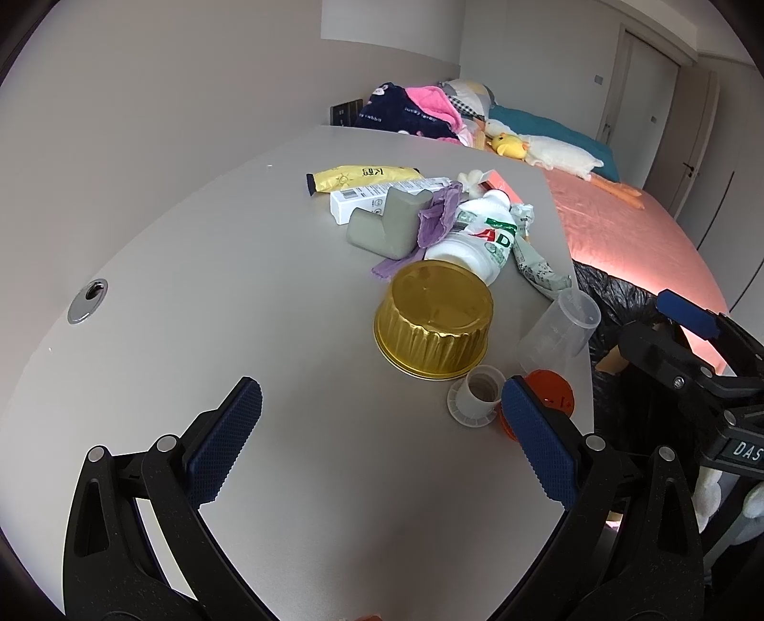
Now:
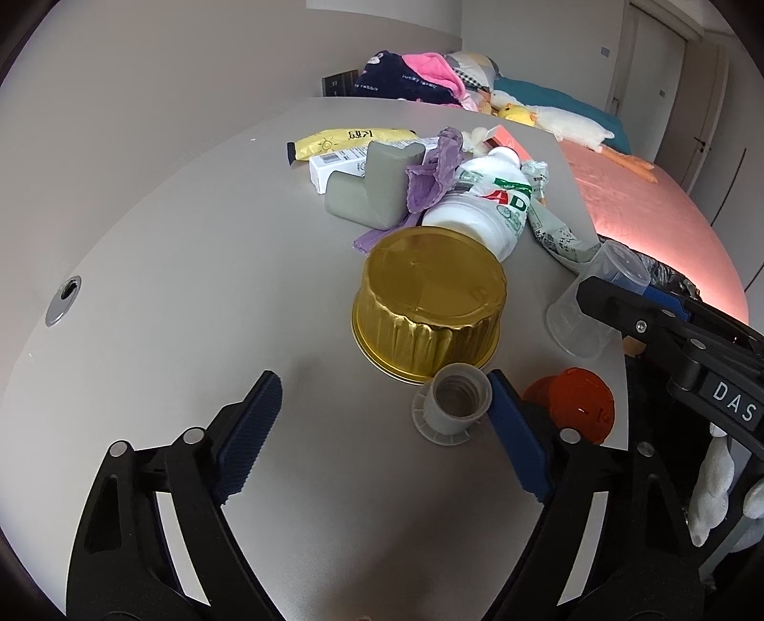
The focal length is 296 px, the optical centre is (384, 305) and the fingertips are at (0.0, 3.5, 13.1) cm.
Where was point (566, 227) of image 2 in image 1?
[544, 261]
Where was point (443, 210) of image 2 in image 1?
[443, 246]
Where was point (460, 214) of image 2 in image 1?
[455, 249]
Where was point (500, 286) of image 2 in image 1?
[488, 306]
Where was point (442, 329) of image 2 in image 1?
[447, 336]
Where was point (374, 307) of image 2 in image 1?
[397, 319]
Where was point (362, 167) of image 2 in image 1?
[376, 204]
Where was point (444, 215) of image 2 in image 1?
[444, 249]
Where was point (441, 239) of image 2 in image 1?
[443, 270]
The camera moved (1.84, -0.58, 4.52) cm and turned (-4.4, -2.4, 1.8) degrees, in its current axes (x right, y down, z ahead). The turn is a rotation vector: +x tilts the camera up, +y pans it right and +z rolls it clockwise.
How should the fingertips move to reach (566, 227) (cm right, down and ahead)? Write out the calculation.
Match in image 1: (544, 261)
Lens distortion: too large to triangulate
Estimated depth ≈ 17.9 cm
Right of the camera ≈ 13.2 cm
Down from the camera ≈ -5.6 cm
Offset = (right, down, depth) - fingertips = (13.2, -5.6, 17.9) - (0.0, 3.5, 13.1) = (13.2, -9.1, 4.8) cm
Between the fingers? no
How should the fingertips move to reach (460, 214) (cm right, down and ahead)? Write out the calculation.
Match in image 1: (455, 249)
Lens distortion: too large to triangulate
Estimated depth ≈ 15.2 cm
Right of the camera ≈ 4.1 cm
Down from the camera ≈ -5.0 cm
Offset = (right, down, depth) - fingertips = (4.1, -5.0, 15.2) - (0.0, 3.5, 13.1) = (4.1, -8.5, 2.1) cm
Between the fingers? no
